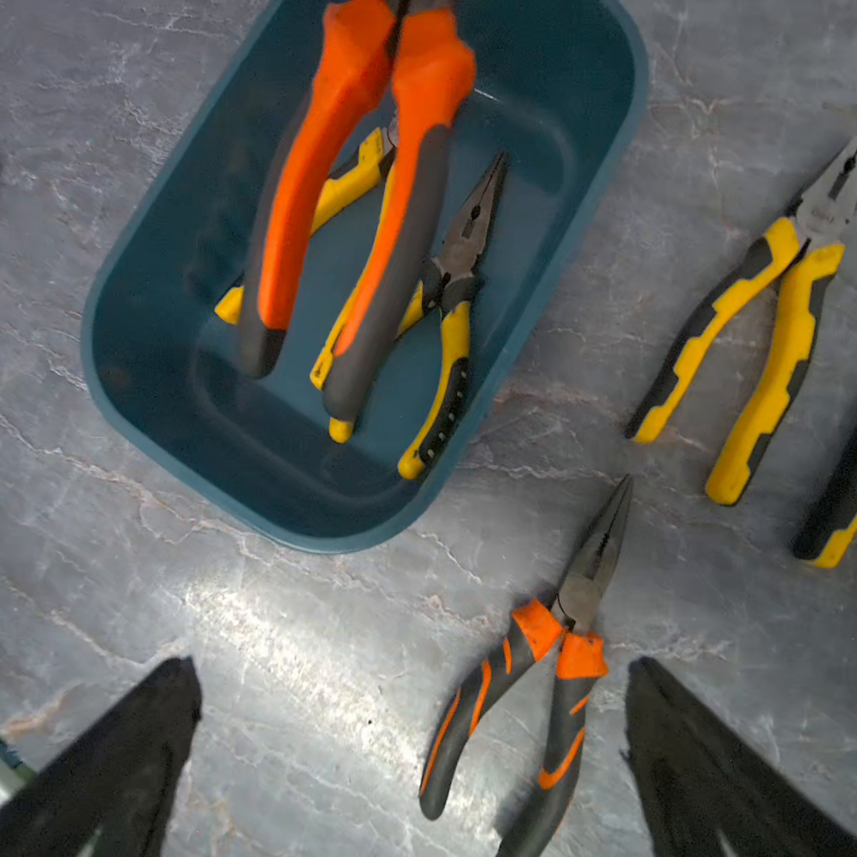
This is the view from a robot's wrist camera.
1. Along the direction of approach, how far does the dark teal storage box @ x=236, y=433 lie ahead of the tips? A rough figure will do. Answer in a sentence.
Measured along the approach axis, the fingertips are short of the dark teal storage box @ x=236, y=433 by 15 cm.
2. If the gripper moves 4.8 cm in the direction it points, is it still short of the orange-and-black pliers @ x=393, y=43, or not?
yes
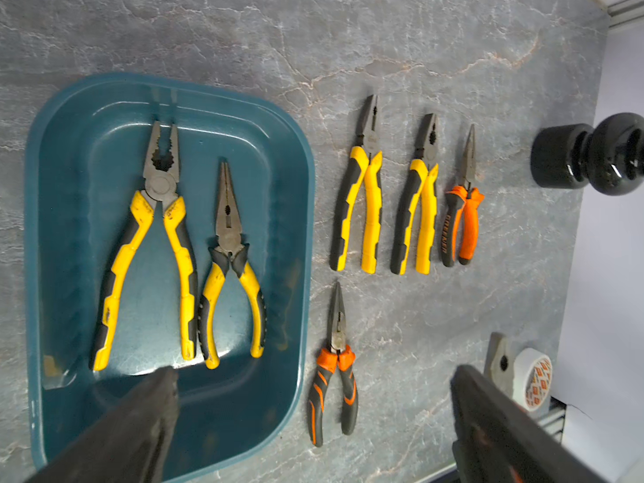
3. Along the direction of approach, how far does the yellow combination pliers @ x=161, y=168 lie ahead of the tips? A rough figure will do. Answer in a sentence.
Measured along the approach axis, the fingertips are short of the yellow combination pliers @ x=161, y=168 by 16 cm.
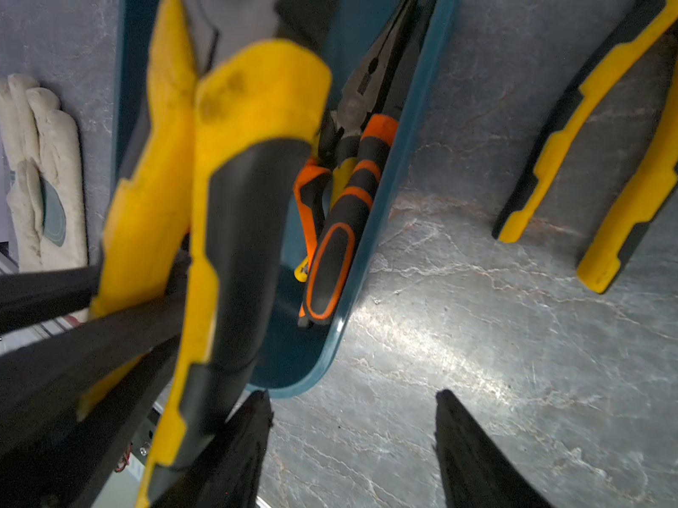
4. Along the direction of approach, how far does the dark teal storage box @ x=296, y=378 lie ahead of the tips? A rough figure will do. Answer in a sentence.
Measured along the approach axis, the fingertips are short of the dark teal storage box @ x=296, y=378 by 4 cm.
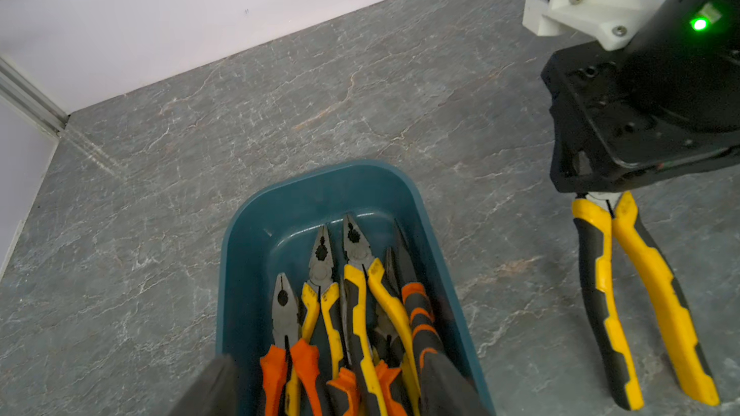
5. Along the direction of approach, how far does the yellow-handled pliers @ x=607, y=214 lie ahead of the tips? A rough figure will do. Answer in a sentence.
Measured along the approach axis, the fingertips are short of the yellow-handled pliers @ x=607, y=214 by 11 cm.
